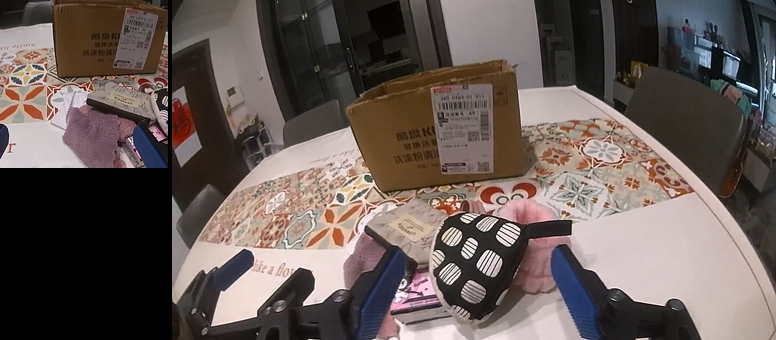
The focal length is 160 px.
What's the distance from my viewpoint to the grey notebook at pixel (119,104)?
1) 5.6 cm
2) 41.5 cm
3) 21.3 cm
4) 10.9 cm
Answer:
3)
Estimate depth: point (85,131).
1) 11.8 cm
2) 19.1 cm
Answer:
2)
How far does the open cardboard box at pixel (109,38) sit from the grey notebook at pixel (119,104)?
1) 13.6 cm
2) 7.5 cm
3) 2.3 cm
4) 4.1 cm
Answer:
1)
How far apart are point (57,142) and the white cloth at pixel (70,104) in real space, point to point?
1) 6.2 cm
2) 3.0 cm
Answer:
1)
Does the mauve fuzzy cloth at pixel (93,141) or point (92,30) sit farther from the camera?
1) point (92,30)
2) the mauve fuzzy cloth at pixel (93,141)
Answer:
1)
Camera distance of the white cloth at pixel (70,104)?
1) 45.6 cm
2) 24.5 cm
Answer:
2)
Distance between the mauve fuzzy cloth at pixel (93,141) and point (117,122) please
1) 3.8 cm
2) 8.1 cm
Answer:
1)
